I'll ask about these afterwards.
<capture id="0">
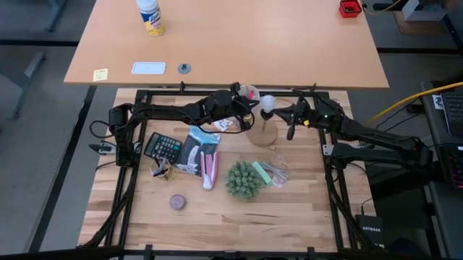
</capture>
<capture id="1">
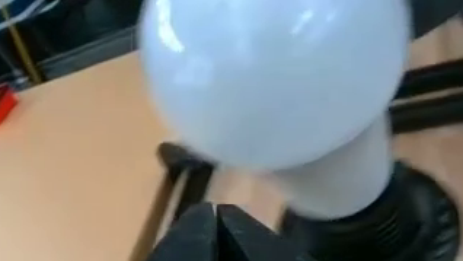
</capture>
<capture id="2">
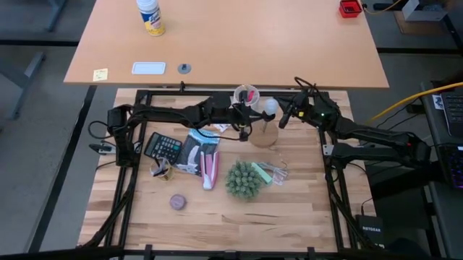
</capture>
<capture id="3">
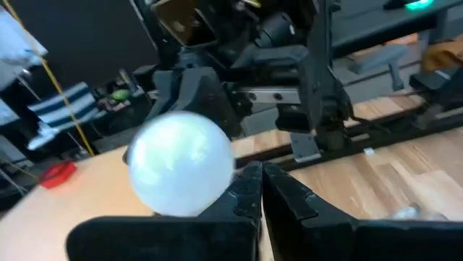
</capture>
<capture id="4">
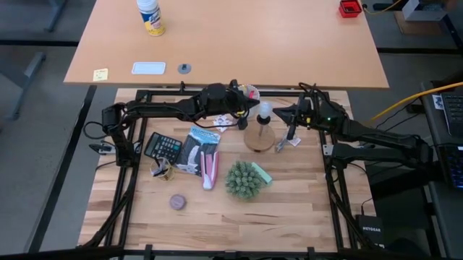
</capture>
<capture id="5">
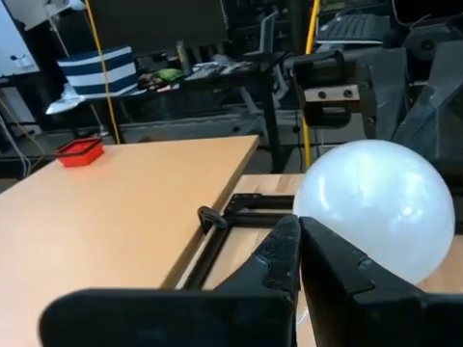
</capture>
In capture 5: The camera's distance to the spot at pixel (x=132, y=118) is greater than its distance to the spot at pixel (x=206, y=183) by 2927 mm.
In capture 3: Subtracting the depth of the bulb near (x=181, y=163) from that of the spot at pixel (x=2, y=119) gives 2827 mm.
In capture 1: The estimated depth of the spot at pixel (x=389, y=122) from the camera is 467 mm.
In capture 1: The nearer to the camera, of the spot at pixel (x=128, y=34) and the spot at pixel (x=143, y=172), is the spot at pixel (x=143, y=172).
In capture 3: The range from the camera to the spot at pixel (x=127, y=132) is 3287 mm.
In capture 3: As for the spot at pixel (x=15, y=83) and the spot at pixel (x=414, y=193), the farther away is the spot at pixel (x=15, y=83).
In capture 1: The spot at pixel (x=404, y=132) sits 468 mm from the camera.
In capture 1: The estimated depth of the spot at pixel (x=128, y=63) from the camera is 914 mm.
